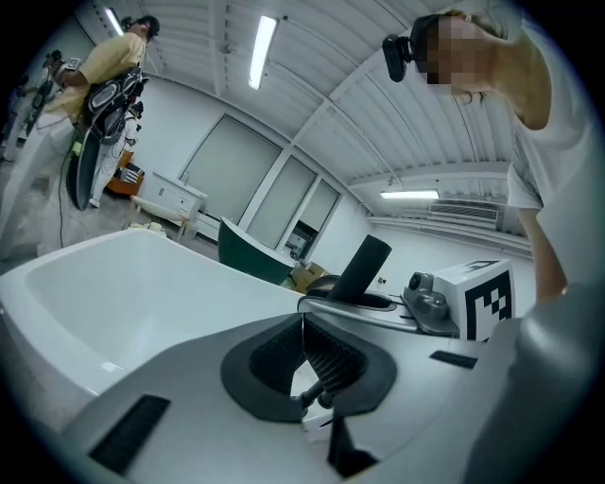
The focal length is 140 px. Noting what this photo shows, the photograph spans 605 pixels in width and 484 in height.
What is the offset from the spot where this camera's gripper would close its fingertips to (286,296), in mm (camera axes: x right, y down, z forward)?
(-104, 292, 791)

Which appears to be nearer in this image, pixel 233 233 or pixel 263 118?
pixel 233 233

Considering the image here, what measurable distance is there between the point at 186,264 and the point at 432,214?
3785 millimetres

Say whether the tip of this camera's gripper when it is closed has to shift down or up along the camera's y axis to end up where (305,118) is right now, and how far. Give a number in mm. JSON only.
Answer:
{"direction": "up", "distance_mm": 2352}

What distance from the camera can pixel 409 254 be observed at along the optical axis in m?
2.894

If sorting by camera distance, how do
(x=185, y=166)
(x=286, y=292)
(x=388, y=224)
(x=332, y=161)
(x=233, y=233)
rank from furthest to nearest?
(x=388, y=224) → (x=332, y=161) → (x=185, y=166) → (x=233, y=233) → (x=286, y=292)

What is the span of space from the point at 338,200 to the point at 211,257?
321.1cm

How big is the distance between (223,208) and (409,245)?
171.94 inches

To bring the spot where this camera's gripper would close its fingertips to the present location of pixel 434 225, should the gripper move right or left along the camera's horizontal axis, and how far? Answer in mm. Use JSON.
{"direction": "right", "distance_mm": 2667}

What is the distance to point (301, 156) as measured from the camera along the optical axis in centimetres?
304.5

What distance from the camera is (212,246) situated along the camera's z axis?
2585 mm

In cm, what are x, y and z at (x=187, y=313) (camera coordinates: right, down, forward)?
(-59.8, 36.6, 58.6)

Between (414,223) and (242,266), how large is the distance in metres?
3.504

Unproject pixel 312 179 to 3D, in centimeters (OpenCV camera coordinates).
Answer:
(26.7, -160.5, 332.8)

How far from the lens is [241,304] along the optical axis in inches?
29.25

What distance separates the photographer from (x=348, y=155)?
8.374 feet

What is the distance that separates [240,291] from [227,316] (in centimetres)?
16.1

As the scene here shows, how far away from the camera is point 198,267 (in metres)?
0.633

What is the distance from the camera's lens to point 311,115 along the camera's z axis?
1.992 metres

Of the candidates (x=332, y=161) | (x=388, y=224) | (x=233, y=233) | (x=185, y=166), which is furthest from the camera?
(x=388, y=224)

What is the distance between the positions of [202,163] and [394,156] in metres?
3.642

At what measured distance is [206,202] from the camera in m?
2.601

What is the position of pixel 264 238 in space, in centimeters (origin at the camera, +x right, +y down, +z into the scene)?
(-85.8, -12.1, 320.3)

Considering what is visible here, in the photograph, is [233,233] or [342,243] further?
[342,243]

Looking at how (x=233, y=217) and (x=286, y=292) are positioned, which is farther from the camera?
(x=233, y=217)

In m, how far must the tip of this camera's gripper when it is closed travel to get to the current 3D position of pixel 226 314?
0.800

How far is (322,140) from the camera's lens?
2.492 m
